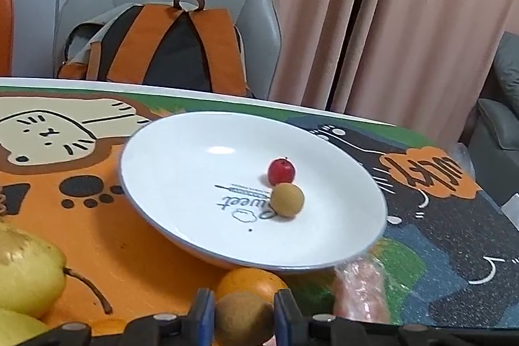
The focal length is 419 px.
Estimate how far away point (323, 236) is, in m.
0.322
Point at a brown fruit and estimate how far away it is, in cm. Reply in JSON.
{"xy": [242, 321], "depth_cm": 13.8}
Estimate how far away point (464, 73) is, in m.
1.790
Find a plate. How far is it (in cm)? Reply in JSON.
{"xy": [194, 219], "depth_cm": 30.9}
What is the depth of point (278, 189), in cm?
32.8
